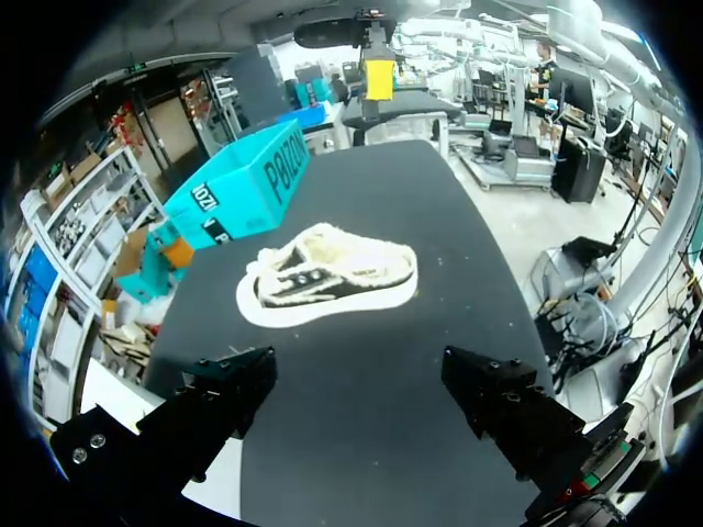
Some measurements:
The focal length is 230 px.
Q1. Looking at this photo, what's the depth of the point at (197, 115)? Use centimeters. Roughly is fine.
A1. 225 centimeters

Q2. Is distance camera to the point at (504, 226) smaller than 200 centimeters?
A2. yes

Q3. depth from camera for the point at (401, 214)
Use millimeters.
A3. 427 millimeters

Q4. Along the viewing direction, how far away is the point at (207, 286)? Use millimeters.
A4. 410 millimeters

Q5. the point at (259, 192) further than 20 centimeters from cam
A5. yes

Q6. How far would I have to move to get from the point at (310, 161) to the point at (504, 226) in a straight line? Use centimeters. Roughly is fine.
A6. 131 centimeters

